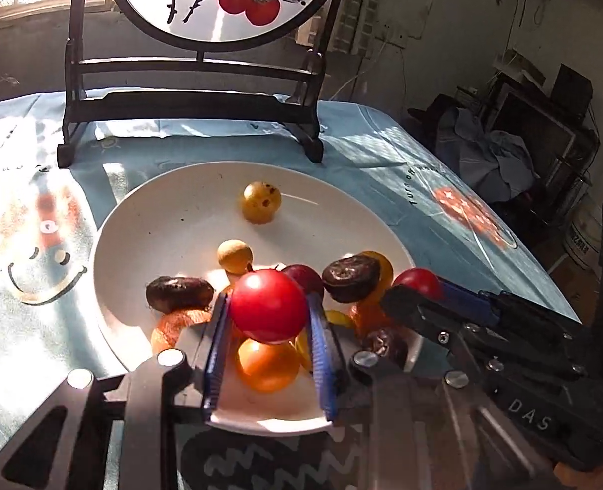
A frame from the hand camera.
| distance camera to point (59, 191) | 9.1in. |
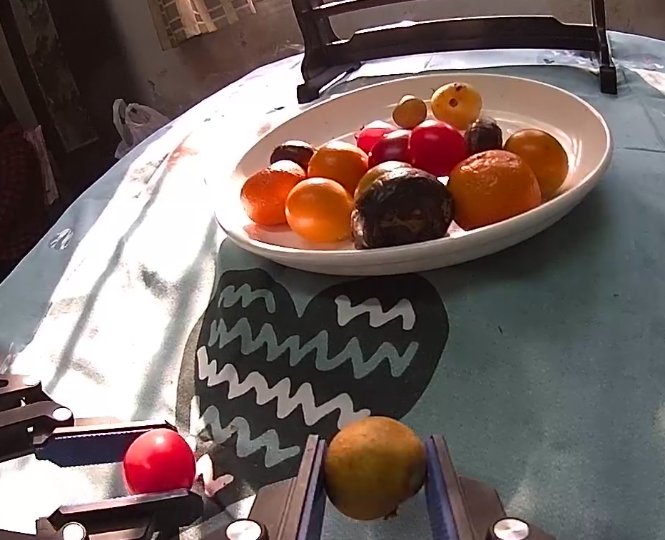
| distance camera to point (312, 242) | 9.4in. |
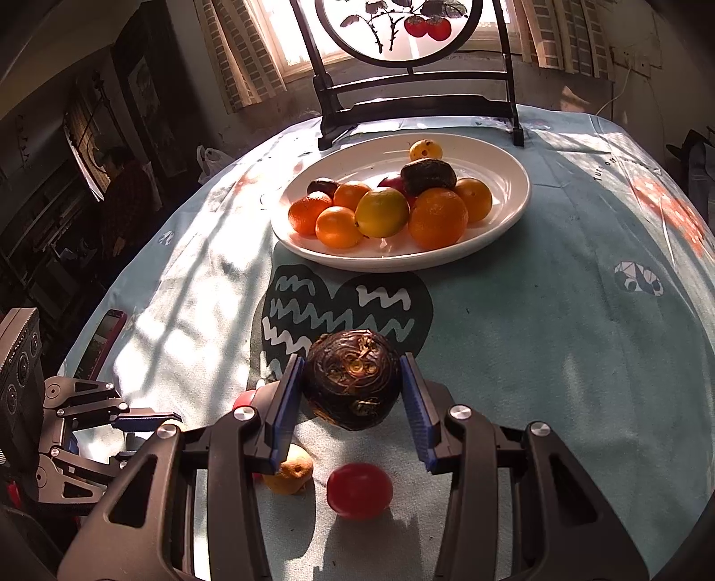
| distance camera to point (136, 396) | 7.5in. |
